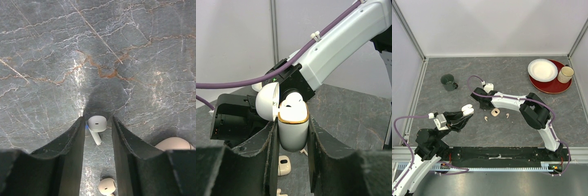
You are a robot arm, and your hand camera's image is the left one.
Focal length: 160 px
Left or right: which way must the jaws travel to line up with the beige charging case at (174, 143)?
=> Looks like right.
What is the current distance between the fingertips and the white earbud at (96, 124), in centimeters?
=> Around 0.5 cm to the white earbud at (96, 124).
